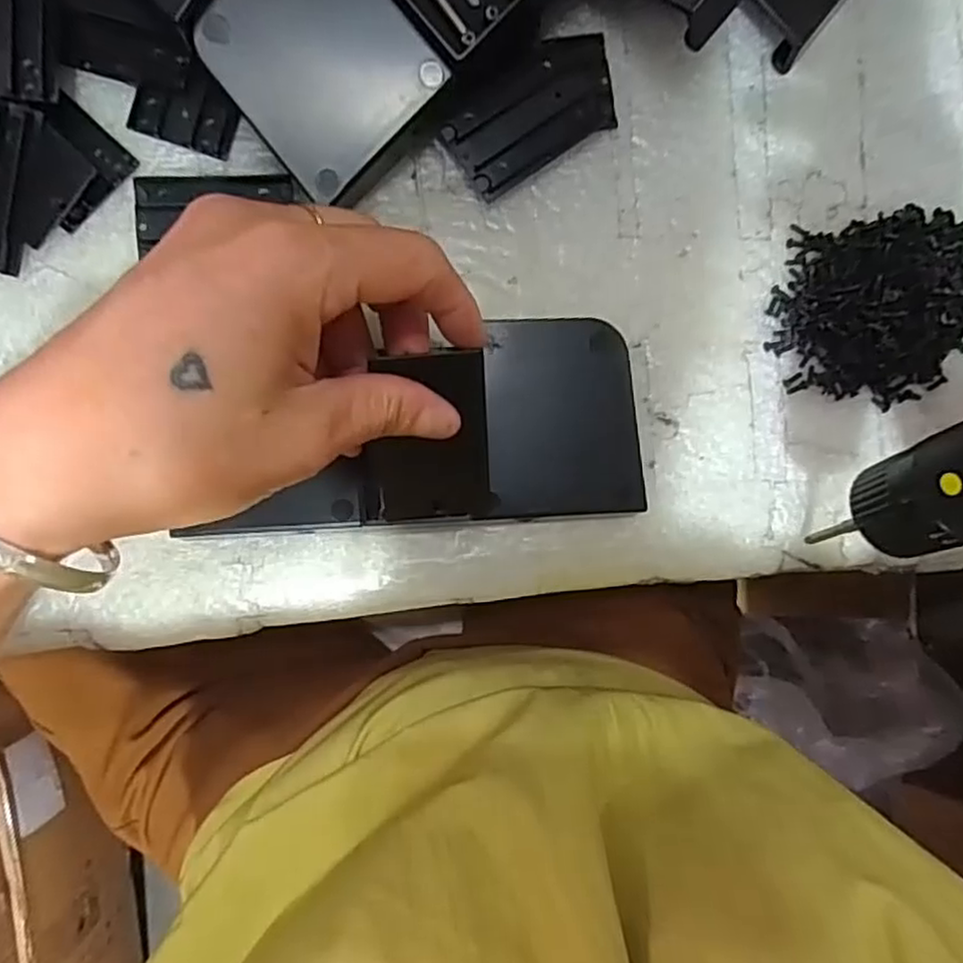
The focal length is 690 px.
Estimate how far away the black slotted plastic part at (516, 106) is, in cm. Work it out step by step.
Endpoints: (437, 138), (604, 38)
Actual size ~ 7.3 cm
Size in the image = sqrt((604 - 437)**2 + (138 - 38)**2) = 195 px
Distance = focal length * actual size / size in the image = 690 * 7.3 / 195 = 25.8 cm
